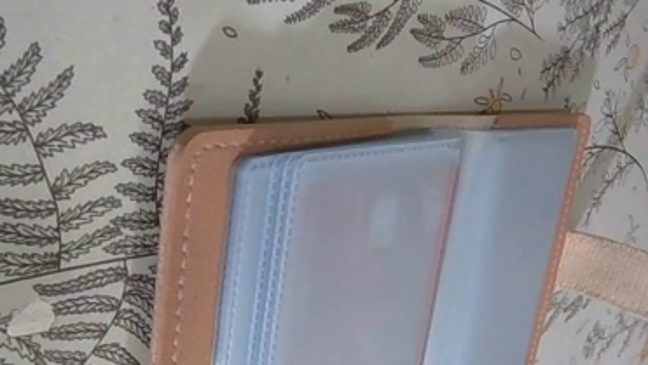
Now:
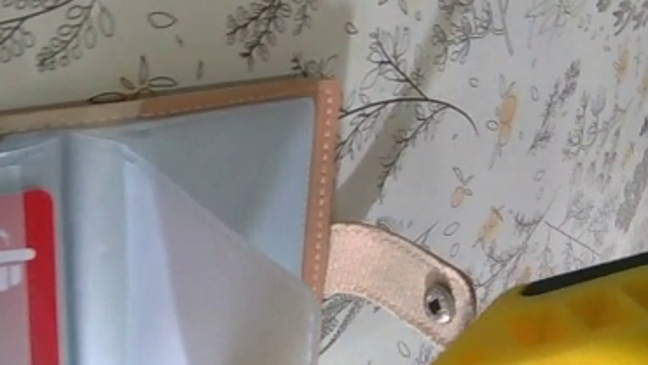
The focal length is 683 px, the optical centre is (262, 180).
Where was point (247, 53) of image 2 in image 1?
[546, 88]
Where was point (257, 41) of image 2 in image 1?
[552, 81]
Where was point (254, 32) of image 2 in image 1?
[552, 74]
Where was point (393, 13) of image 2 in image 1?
[620, 78]
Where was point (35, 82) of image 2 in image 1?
[457, 81]
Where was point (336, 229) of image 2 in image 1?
[568, 236]
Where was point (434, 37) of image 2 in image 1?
[637, 103]
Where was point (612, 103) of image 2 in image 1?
out of view
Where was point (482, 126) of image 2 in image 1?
out of view
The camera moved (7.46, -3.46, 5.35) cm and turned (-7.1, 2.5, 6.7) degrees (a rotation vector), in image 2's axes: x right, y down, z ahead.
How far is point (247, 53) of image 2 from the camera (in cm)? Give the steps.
Match in image 1: (546, 88)
Lens distortion: small
Without the rotation = (546, 88) rotated by (7.1, -2.5, -6.7) degrees = (501, -29)
Shift in x = 501 - 247 = 254 px
Pixels from centre = 501 - 262 = 239 px
Depth = (focal length * move right - pixels from centre * move ahead) / shift = (683 * 7.46 - 239 * 5.35) / 254 = (5095.18 - 1278.65) / 254 = 3816.53 / 254 = 15.0 cm
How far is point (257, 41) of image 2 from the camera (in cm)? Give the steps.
Match in image 1: (552, 81)
Lens distortion: small
Without the rotation = (552, 81) rotated by (7.1, -2.5, -6.7) degrees = (507, -37)
Shift in x = 507 - 257 = 250 px
Pixels from centre = 507 - 262 = 245 px
Depth = (focal length * move right - pixels from centre * move ahead) / shift = (683 * 7.46 - 245 * 5.35) / 250 = (5095.18 - 1310.75) / 250 = 3784.43 / 250 = 15.1 cm
